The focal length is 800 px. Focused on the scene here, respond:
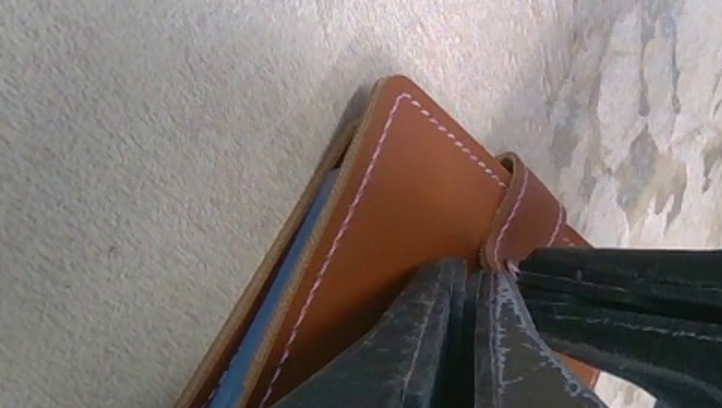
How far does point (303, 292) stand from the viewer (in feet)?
0.432

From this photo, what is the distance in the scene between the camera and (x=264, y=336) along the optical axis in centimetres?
13.1

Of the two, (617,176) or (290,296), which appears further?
(617,176)

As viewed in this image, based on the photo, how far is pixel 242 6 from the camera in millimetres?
126

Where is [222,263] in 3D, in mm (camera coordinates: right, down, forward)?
(-21, 9, 135)

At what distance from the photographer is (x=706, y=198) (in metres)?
0.265

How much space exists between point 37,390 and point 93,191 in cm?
2.8

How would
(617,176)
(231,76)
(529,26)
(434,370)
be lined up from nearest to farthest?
(434,370) → (231,76) → (529,26) → (617,176)

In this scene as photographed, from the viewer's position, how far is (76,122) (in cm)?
11.4

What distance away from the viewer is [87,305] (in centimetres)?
12.2

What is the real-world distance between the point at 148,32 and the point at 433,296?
5.6 centimetres

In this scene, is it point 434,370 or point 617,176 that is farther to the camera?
point 617,176

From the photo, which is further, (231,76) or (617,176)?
(617,176)

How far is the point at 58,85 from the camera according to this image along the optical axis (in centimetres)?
11.1

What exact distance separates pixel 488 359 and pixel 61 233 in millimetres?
61

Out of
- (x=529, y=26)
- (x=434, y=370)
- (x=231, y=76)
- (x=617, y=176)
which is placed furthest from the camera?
(x=617, y=176)

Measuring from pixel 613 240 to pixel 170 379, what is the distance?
5.44 inches

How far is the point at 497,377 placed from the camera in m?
0.091

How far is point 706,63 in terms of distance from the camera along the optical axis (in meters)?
0.242

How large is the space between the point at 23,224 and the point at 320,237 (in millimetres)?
42

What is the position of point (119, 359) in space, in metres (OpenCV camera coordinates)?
(-0.035, 0.023, 0.128)

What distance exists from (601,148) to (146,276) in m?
0.128

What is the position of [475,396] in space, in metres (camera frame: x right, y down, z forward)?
(0.013, 0.021, 0.087)
